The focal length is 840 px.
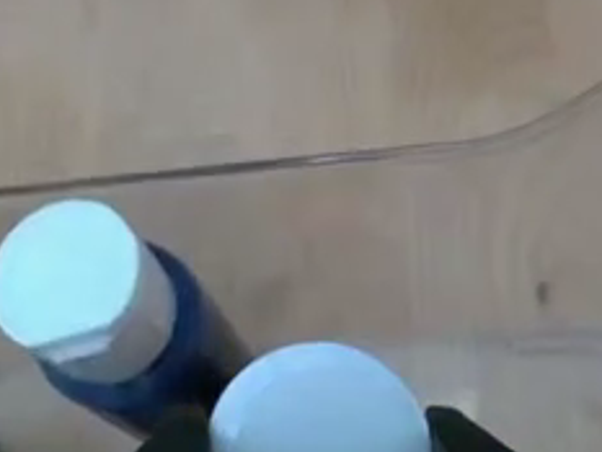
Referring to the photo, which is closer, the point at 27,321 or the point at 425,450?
the point at 425,450

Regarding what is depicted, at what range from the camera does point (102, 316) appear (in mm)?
123

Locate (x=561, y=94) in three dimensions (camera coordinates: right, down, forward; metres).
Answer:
(0.072, -0.036, 0.241)

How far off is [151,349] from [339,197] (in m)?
0.116

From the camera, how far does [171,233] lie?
0.243m

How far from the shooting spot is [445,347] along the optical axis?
21.7 centimetres

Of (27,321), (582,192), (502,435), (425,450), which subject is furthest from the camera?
(582,192)

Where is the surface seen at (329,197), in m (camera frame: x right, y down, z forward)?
(0.007, -0.008, 0.239)

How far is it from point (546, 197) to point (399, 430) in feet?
0.489

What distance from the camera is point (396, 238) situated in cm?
23.1

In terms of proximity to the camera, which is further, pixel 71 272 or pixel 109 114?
pixel 109 114

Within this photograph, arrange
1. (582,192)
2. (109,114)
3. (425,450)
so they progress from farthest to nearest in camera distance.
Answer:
(109,114), (582,192), (425,450)

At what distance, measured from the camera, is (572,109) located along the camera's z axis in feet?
0.781

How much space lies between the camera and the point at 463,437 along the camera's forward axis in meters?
0.094

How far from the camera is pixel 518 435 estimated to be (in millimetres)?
205

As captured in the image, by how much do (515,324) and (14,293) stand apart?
0.134m

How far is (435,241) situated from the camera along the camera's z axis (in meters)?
0.229

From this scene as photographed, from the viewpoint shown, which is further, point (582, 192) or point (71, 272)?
point (582, 192)

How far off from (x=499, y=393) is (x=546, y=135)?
2.89 inches

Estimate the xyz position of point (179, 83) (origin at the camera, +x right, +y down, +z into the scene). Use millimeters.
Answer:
(-38, -44, 264)

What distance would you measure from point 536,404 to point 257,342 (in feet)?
0.240

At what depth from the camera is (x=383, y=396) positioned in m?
0.094

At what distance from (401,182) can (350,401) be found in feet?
0.488
